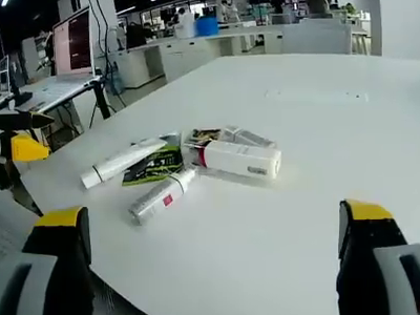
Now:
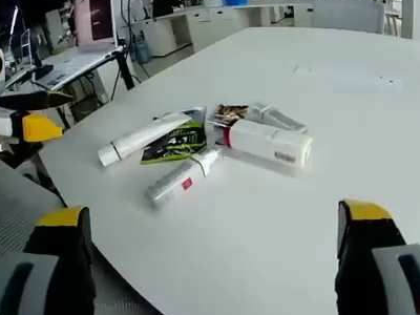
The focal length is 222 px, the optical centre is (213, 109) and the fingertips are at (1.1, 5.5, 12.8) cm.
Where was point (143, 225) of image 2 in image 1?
[129, 239]
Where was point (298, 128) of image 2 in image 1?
[268, 145]
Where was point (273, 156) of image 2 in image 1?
[246, 171]
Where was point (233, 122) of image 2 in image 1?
[207, 143]
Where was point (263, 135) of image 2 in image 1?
[235, 153]
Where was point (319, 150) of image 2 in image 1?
[289, 163]
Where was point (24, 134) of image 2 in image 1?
[13, 154]
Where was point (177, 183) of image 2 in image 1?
[159, 199]
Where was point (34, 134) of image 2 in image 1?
[22, 154]
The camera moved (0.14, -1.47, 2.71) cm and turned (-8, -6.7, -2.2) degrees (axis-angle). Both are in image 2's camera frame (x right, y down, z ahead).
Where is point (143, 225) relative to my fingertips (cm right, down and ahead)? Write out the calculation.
Same point in image 1: (129, 239)
Lens distortion: too large to triangulate
Depth ≈ 24.3 cm
Right of the camera ≈ -8.9 cm
Down from the camera ≈ 14.7 cm
From the fingertips = (right, down, depth) − fingertips = (-8.9, 14.7, 24.3) − (1.1, 5.5, 12.8) = (-10.0, 9.2, 11.5) cm
Would closing now pinch that exact spot? no
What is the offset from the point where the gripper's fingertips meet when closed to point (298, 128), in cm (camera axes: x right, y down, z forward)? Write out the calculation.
Same point in image 1: (268, 145)
Lens distortion: small
Corrected for the turn = (268, 145) rotated by (8, 6.7, 2.2) degrees = (295, 117)
Disparity in y = 117 − 128 = -11 px
Pixels from centre = 117 − 109 = 8 px
Depth = (focal length × move down − pixels from centre × move ahead) ÷ disparity = (222 × (-1.47) − 8 × 2.71) ÷ (-11) = (-326.34 − 21.68) ÷ (-11) = -348.02 ÷ (-11) = 31.6 cm
Right of the camera ≈ 12.8 cm
Down from the camera ≈ 2.9 cm
From the fingertips = (right, down, depth) − fingertips = (12.8, 2.9, 31.6) − (1.1, 5.5, 12.8) = (11.7, -2.6, 18.8) cm
Would closing now pinch that exact spot? no
